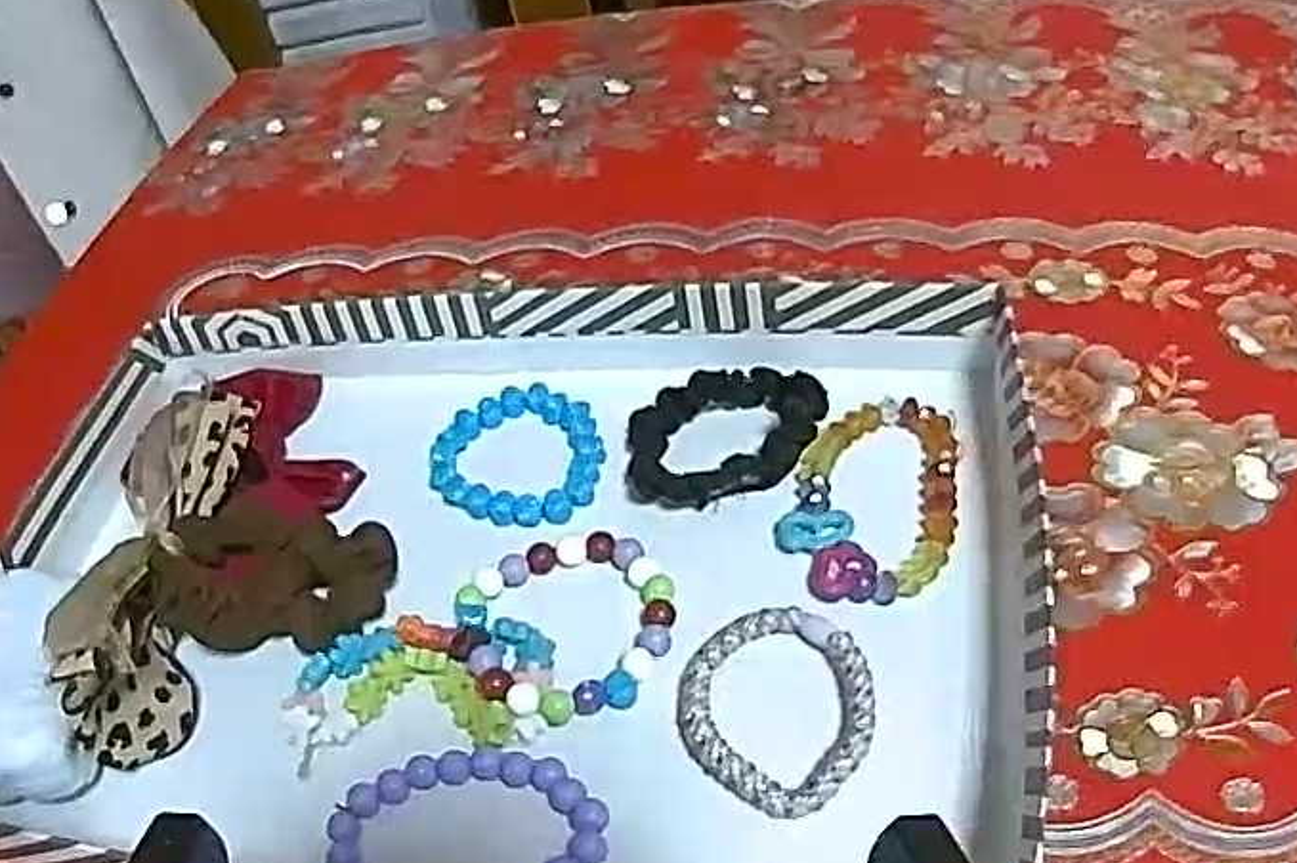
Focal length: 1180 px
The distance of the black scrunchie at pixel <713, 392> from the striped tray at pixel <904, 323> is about 68 millimeters.
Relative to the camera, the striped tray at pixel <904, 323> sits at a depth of 372 millimeters.
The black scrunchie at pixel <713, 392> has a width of 62 millimeters.
